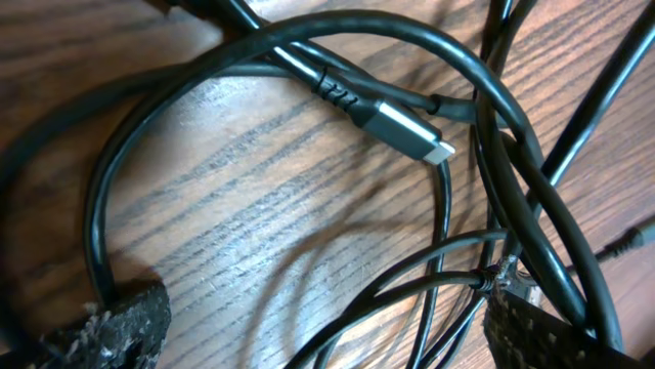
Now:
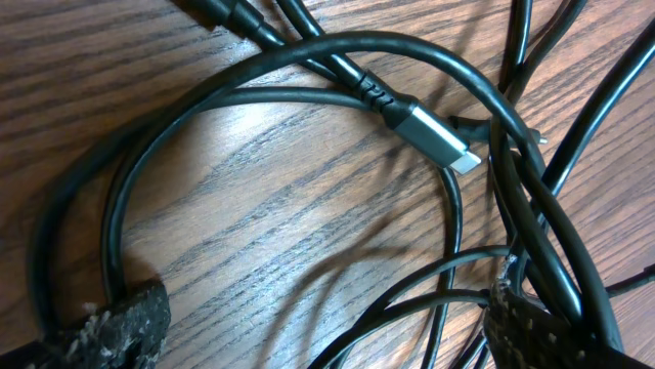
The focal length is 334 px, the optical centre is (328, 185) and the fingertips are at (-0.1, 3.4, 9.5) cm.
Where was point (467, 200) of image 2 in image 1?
[454, 173]
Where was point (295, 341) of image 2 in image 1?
[279, 325]
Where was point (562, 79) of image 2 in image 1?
[549, 31]
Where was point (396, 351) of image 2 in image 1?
[385, 331]
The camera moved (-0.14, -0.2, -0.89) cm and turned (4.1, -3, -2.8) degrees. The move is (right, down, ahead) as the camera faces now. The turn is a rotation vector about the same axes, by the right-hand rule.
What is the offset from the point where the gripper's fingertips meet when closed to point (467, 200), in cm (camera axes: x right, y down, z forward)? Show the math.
In image 1: (454, 173)
Lens distortion: small
Corrected for the turn = (454, 173) rotated by (-4.1, 3, 2.8) degrees = (474, 204)
Disparity in x = 474 - 467 = 7 px, too small to triangulate
Estimated depth ~ 13.6 cm
Right of the camera = (x - centre x) * depth / focal length = (467 - 328) * 13.6 / 334 = 5.7 cm
Down from the camera = (y - centre y) * depth / focal length = (200 - 185) * 13.6 / 334 = 0.6 cm
From the fingertips = (right, down, depth) - fingertips = (5.7, 0.6, 13.6) - (-0.1, 3.4, 9.5) = (5.8, -2.8, 4.1) cm
If I closed now, would that point be between the fingertips? no
